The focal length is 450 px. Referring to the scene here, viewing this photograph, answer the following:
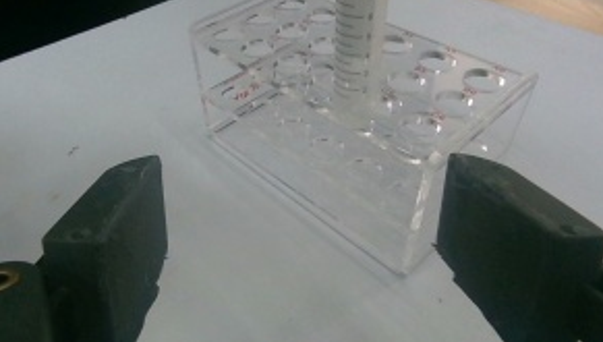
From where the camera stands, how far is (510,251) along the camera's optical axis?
0.274 feet

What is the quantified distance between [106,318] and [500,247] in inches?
2.79

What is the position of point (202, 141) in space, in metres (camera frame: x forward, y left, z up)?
(0.287, 0.064, 0.018)

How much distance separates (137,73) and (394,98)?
0.229 metres

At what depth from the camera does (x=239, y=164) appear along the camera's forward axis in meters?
0.272

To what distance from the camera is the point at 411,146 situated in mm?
177

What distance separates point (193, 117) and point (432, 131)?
6.98 inches

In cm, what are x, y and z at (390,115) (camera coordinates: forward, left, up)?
(19.0, -3.6, 2.3)

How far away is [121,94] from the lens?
0.327m

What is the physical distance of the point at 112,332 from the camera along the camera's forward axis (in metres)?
0.070

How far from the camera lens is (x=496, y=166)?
0.325ft

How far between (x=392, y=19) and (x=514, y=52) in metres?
0.103

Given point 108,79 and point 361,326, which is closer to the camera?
point 361,326

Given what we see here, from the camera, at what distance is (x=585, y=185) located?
10.08 inches

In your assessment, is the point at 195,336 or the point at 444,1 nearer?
the point at 195,336

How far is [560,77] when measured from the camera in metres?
0.331

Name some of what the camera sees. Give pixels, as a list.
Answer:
- clear acrylic rack [371,137]

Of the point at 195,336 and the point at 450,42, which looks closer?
the point at 195,336
